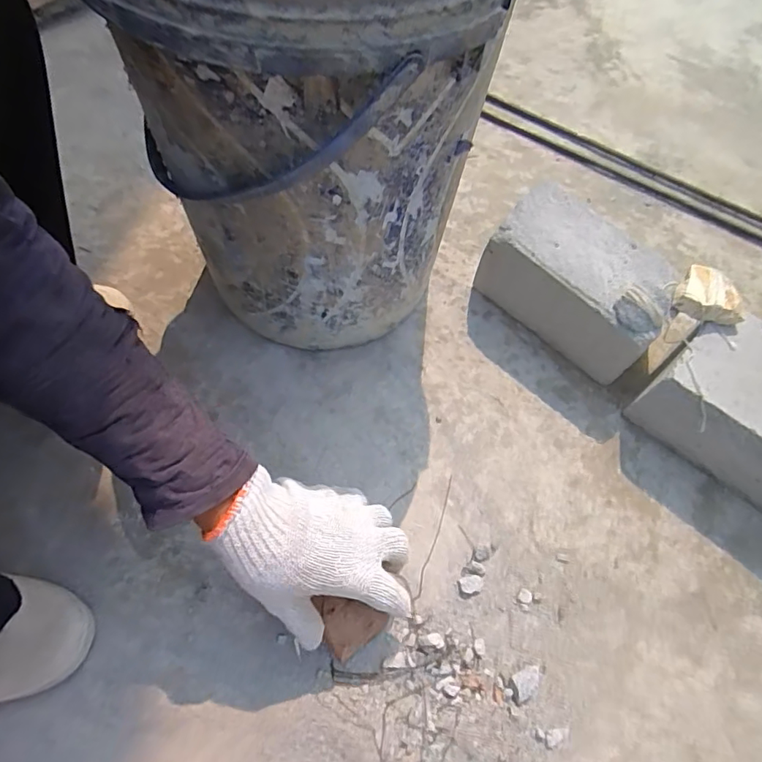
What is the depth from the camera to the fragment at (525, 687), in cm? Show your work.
Edge pixels: (525, 666), (525, 703)
Physical span parallel to the image plane ≈ 3.2 cm
Span in the image = 703 - 666 = 37 px
Focal length ≈ 520 px
Distance = focal length * physical span / span in the image = 520 * 3.2 / 37 = 45.0 cm
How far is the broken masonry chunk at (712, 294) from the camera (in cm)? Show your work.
Edge pixels: (672, 301), (742, 301)
Physical span parallel to the image plane ≈ 6.8 cm
Span in the image = 742 - 672 = 70 px
Distance = focal length * physical span / span in the image = 520 * 6.8 / 70 = 50.5 cm
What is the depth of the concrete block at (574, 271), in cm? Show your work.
Edge pixels: (501, 223), (655, 338)
Physical span parallel to the image plane ≈ 21.5 cm
Span in the image = sqrt((655 - 501)^2 + (338 - 223)^2) = 192 px
Distance = focal length * physical span / span in the image = 520 * 21.5 / 192 = 58.2 cm
